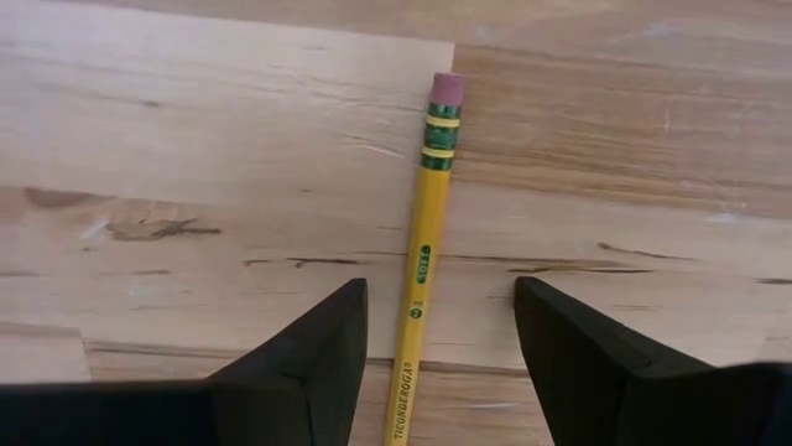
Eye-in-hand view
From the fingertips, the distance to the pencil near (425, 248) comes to 0.024 meters.
